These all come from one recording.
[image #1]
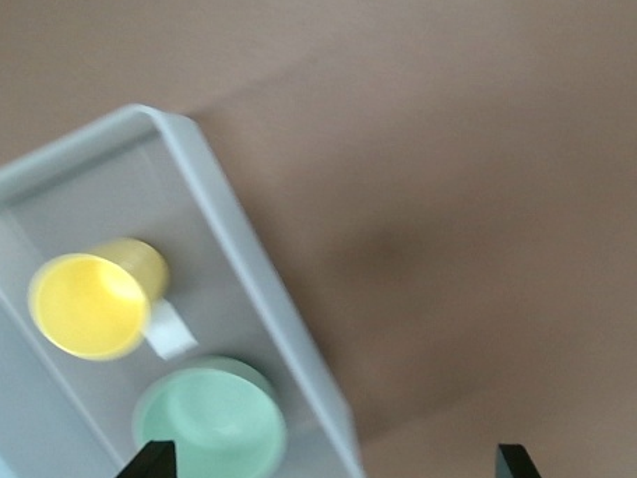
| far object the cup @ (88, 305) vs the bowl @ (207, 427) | the bowl |
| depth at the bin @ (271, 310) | 0.39 m |
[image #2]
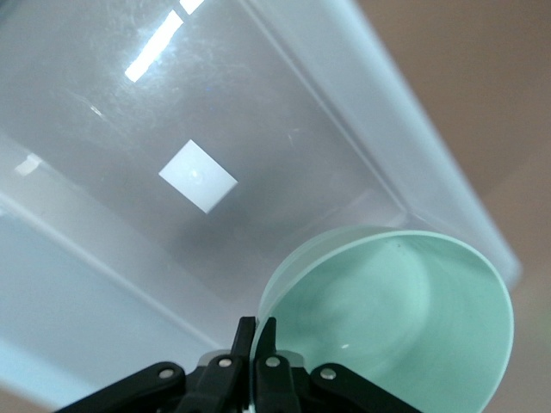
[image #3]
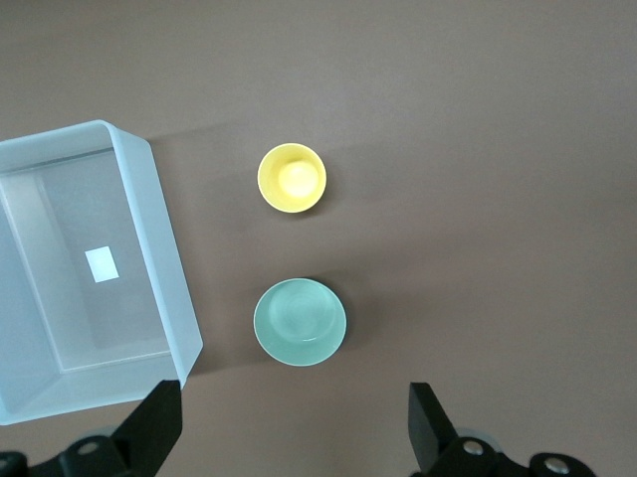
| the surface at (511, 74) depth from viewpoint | 0.48 m |
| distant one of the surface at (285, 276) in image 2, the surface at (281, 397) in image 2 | the surface at (285, 276) in image 2 |
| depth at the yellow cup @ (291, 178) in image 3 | 0.51 m |
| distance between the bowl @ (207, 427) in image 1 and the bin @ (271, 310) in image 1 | 0.19 m |
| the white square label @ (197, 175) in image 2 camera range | 0.25 m |
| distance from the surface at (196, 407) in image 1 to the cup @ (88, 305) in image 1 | 0.14 m |
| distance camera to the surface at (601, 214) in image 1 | 0.44 m |
